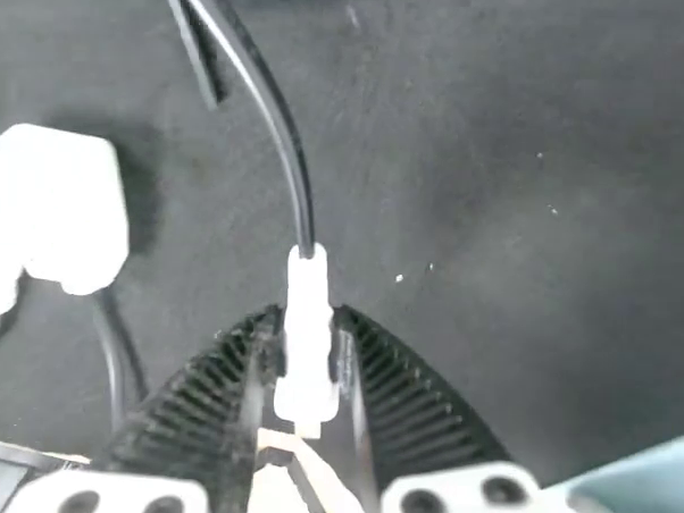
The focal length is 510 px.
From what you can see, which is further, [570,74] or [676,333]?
[676,333]

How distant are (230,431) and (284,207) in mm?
85

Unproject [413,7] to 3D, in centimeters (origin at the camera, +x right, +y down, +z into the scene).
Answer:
(1.7, -6.0, 12.5)

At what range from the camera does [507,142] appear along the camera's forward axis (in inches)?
5.64

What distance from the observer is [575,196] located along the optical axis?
0.496ft

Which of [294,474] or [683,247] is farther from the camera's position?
[294,474]

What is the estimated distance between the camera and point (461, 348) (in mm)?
189

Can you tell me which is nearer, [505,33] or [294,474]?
[505,33]

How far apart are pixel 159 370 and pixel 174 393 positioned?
0.123 metres

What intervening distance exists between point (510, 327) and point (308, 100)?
0.342ft

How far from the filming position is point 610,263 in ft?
0.534

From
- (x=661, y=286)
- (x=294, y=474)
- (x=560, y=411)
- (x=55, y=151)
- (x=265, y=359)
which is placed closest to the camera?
(x=265, y=359)

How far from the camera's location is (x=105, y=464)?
8.1 cm

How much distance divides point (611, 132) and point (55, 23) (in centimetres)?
15.0

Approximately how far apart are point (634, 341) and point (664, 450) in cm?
6.4

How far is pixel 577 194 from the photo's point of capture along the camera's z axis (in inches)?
5.93

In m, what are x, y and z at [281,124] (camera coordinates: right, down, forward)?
(-0.012, -0.026, 0.101)

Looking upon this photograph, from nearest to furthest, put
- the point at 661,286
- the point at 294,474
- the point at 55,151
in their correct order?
the point at 55,151 < the point at 661,286 < the point at 294,474

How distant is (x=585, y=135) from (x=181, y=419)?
0.403ft

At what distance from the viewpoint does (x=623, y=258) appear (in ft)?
0.529

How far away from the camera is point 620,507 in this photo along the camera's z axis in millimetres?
231

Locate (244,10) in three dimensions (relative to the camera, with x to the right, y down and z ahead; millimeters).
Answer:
(-24, -61, 128)

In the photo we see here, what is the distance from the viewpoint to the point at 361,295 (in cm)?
17.9
